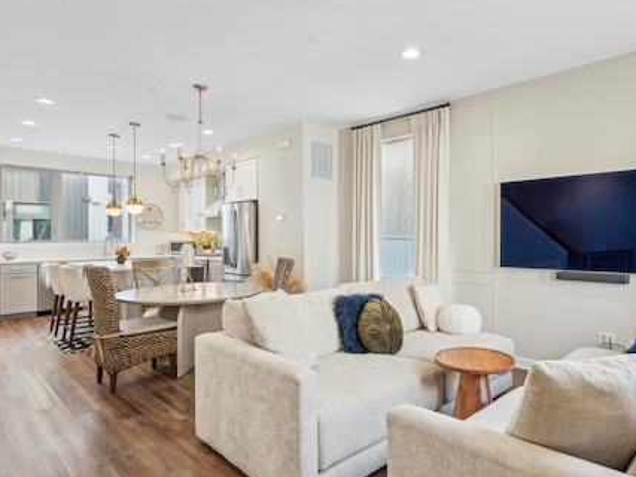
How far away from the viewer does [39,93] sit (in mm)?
4533

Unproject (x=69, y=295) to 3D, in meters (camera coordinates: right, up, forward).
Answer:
(-2.92, -0.69, 5.46)

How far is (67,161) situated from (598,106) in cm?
796

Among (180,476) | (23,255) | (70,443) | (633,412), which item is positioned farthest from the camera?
(23,255)

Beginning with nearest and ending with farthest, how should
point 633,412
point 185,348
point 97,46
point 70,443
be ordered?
point 633,412, point 70,443, point 97,46, point 185,348

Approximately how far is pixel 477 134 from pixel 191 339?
342 centimetres

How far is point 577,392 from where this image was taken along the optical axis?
3.32 feet

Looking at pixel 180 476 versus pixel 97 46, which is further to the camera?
pixel 97 46

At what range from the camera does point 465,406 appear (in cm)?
232

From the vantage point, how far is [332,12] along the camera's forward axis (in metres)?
2.72

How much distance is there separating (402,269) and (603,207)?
229 centimetres

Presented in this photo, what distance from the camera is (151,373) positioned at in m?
4.12

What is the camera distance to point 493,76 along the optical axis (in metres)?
3.66

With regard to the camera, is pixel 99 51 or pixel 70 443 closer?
pixel 70 443

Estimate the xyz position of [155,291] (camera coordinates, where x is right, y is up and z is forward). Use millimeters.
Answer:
(-1559, -521, 4378)

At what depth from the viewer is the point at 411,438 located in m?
1.31

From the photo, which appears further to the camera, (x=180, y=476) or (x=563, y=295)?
(x=563, y=295)

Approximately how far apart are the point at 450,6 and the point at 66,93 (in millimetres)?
3794

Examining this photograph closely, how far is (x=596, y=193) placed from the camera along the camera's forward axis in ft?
10.7

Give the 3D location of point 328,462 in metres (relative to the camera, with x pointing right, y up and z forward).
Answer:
(0.06, -1.04, 1.96)

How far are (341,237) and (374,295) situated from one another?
2.60 metres

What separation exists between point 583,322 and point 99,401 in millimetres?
3966

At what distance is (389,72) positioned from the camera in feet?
12.0
